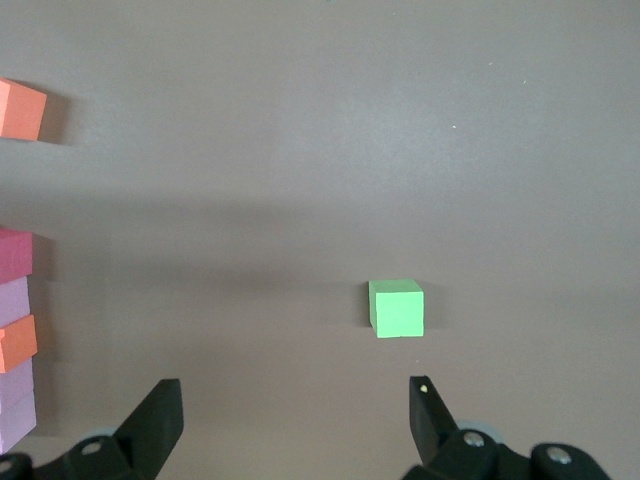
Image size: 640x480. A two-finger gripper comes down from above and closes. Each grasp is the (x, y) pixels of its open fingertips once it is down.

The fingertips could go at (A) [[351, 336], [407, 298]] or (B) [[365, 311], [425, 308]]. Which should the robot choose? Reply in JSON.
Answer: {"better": "B", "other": "finger_hits_object"}

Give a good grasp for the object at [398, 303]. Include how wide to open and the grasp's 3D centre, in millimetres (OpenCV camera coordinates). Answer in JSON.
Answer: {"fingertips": [[365, 308], [425, 305]], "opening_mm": 79, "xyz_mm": [97, 86, 513]}

